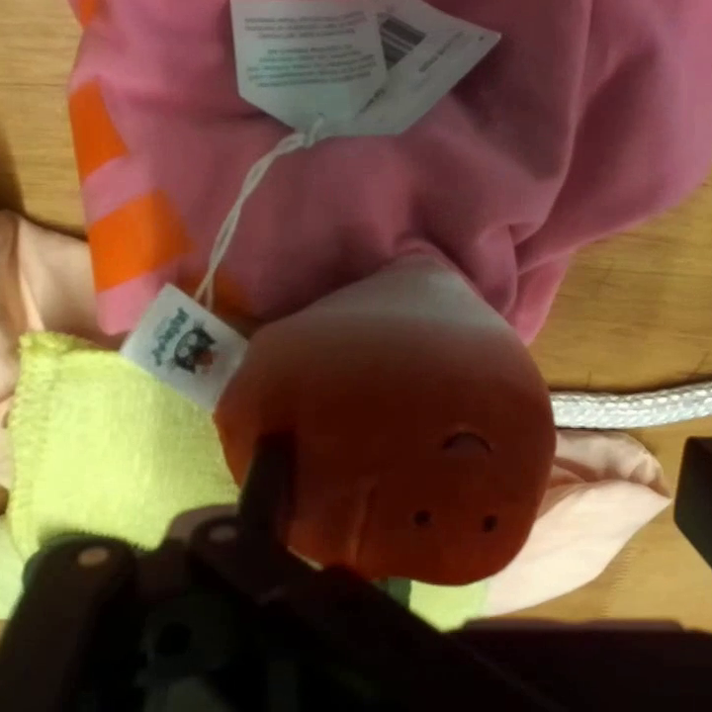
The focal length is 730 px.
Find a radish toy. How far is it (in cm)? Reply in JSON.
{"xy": [397, 404], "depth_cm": 14.3}
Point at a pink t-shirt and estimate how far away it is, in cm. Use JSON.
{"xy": [625, 120], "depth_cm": 18.7}
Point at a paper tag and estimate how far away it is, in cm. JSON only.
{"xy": [308, 73], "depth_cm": 16.1}
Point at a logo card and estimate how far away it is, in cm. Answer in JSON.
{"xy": [185, 345], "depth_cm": 15.8}
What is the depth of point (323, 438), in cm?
14.5
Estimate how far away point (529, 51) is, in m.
0.172
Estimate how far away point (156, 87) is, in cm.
15.8
